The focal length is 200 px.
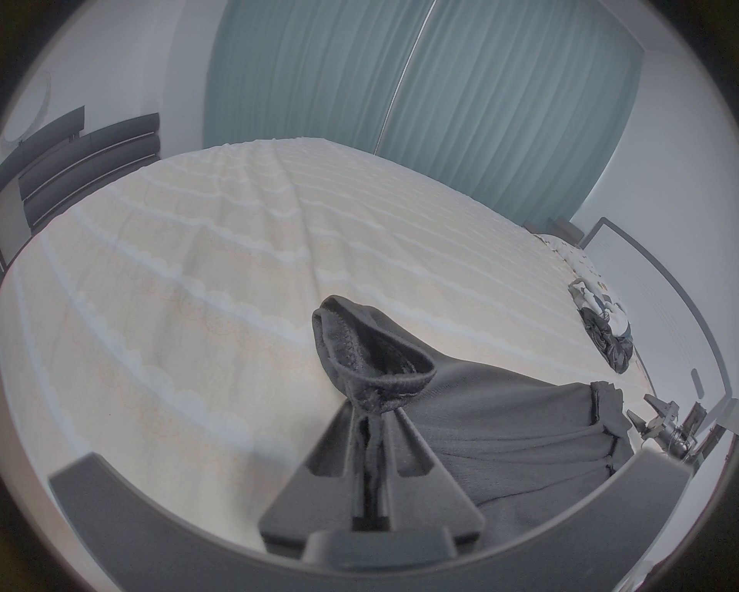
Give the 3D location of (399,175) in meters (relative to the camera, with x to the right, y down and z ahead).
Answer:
(0.121, -0.474, 0.709)

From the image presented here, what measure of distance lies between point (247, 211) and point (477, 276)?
1.166 feet

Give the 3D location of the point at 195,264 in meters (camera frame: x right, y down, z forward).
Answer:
(-0.154, -0.028, 0.142)

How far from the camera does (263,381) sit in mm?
109

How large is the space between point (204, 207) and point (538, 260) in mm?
948

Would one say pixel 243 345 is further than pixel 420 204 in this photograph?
No

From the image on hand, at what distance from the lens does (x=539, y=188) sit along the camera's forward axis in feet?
3.70

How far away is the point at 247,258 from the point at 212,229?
6.9 cm

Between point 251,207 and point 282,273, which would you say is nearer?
point 282,273

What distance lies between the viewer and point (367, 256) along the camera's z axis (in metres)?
0.24

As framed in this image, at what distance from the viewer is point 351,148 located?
92.5cm

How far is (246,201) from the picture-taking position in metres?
0.24

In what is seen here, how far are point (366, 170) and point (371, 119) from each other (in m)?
0.90

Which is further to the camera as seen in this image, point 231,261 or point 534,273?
point 534,273

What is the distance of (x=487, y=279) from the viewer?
314mm

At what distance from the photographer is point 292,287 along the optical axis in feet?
0.54

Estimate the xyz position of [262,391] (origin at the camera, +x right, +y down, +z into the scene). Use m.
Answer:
(-0.064, 0.057, 0.105)

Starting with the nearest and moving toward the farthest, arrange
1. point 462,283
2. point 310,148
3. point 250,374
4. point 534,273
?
point 250,374, point 462,283, point 534,273, point 310,148

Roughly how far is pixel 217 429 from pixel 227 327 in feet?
0.22

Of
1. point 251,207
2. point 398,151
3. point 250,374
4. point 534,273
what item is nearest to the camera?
point 250,374

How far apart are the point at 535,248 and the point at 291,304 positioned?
3.415 feet

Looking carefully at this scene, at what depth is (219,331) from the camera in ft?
0.38

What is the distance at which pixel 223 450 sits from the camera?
7.3 cm
